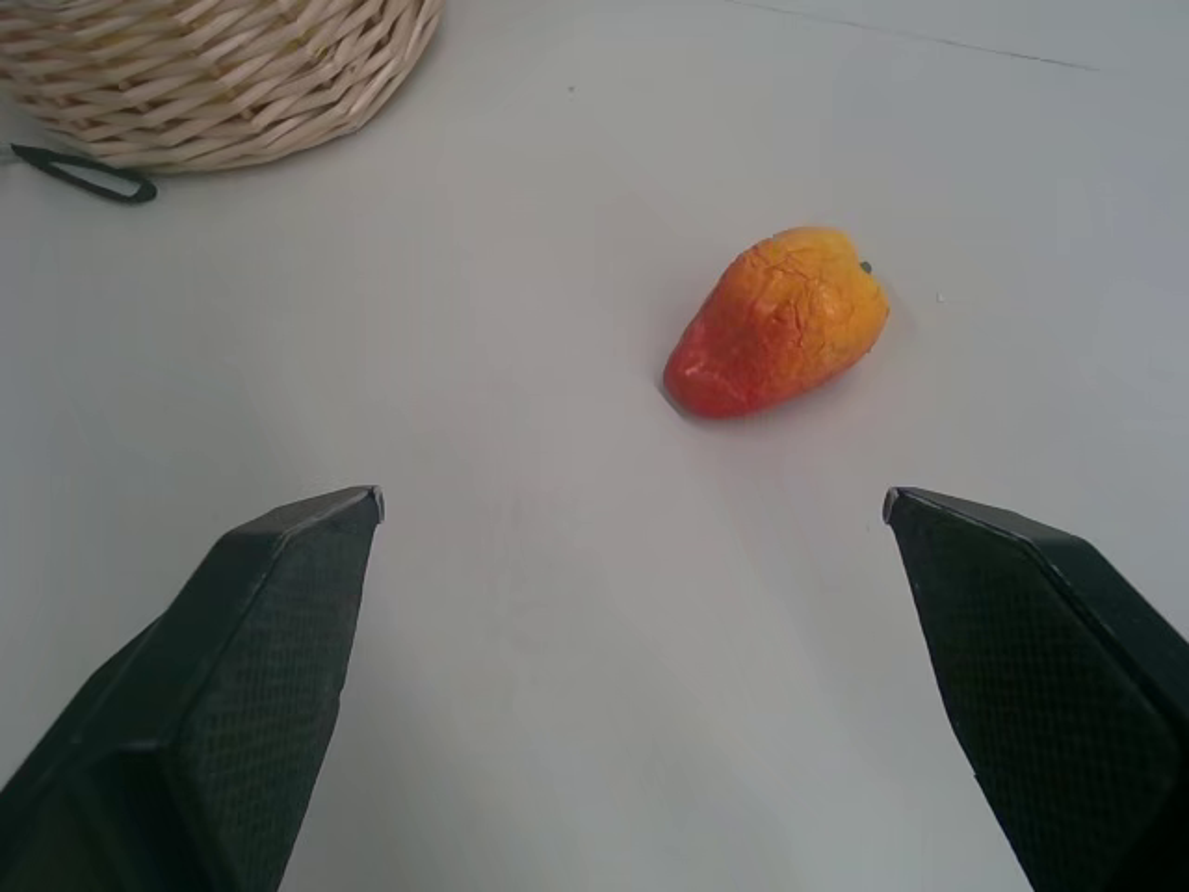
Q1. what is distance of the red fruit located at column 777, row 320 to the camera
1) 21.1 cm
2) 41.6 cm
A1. 1) 21.1 cm

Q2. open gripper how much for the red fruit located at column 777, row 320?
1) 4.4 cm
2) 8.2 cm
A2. 1) 4.4 cm

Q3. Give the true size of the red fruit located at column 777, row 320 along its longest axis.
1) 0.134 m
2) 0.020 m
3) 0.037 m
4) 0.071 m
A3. 4) 0.071 m

